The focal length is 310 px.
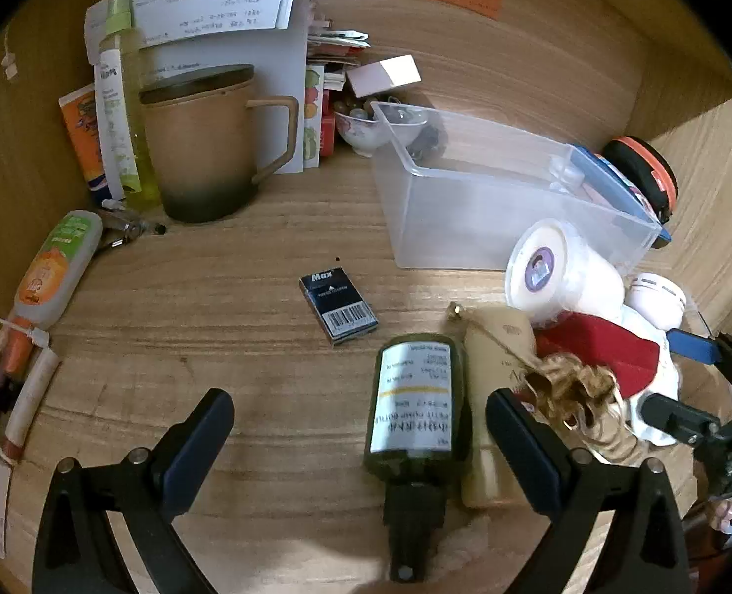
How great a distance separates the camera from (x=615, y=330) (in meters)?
0.129

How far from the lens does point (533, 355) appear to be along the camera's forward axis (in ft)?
0.428

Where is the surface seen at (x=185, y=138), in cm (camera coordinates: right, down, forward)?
(-11.6, -10.4, 15.3)

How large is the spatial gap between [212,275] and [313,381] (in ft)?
0.317

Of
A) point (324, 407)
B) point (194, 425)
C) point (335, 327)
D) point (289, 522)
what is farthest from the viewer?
point (335, 327)

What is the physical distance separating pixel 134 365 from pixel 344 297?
0.410ft

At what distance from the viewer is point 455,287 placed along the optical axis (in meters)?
0.192

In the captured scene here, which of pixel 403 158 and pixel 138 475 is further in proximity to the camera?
pixel 403 158

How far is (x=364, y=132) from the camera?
0.891 ft

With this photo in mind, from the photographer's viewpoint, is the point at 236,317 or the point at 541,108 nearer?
the point at 236,317

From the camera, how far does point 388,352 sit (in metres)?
0.117

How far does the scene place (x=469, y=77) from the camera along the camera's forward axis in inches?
12.03

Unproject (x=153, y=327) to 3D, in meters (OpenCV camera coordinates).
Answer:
(-0.122, 0.017, 0.144)

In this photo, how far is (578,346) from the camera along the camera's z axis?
13.1 cm

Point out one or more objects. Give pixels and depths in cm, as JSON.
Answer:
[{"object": "wooden desk", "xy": [260, 291], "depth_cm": 17.1}, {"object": "dark green bottle", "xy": [416, 405], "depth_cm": 9.8}]

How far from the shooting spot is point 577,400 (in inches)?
4.25

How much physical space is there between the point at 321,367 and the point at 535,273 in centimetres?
13.5

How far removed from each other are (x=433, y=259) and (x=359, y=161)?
0.571 feet
